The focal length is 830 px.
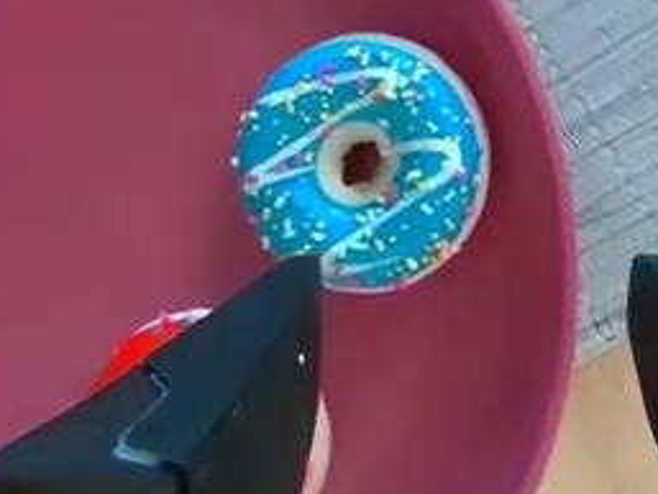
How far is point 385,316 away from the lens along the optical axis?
0.557ft

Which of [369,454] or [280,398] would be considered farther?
[369,454]

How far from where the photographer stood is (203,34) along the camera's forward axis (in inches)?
7.01

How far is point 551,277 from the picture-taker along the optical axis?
0.14 meters

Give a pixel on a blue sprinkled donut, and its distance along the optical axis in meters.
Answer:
[362,162], 0.156 meters

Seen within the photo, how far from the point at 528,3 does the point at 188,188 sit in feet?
0.27

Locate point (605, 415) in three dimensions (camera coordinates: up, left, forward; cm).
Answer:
(-3.4, -5.7, 16.9)

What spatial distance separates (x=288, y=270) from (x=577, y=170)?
8.7cm

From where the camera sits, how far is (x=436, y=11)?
0.490 feet

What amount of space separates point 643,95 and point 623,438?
0.07 metres

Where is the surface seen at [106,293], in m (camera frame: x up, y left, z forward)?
(-0.009, 0.047, 0.187)

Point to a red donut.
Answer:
(144, 341)

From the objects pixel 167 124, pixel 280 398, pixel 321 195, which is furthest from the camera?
pixel 167 124

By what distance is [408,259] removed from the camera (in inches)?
5.93

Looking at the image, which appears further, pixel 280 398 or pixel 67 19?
pixel 67 19

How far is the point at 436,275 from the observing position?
16.4 centimetres

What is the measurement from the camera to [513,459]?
147 millimetres

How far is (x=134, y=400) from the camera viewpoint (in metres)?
0.07

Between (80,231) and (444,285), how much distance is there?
0.265ft
